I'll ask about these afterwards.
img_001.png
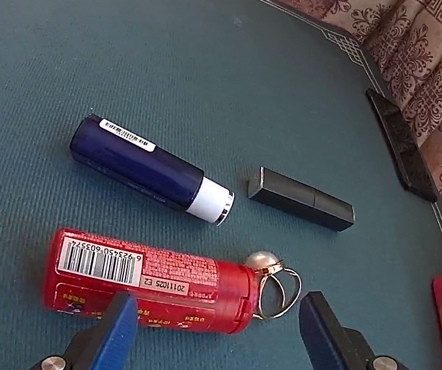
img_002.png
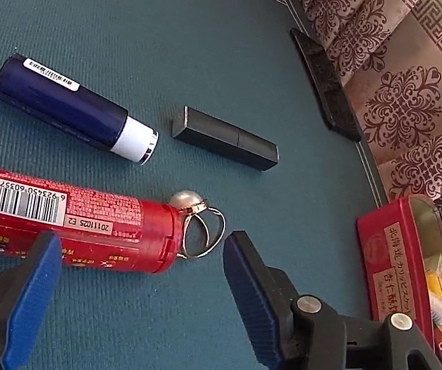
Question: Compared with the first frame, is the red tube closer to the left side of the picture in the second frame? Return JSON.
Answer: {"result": "yes"}

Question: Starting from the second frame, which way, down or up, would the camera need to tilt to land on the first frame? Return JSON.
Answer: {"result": "up"}

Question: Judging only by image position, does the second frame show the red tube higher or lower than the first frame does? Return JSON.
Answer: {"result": "higher"}

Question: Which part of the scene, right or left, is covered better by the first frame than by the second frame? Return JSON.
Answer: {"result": "left"}

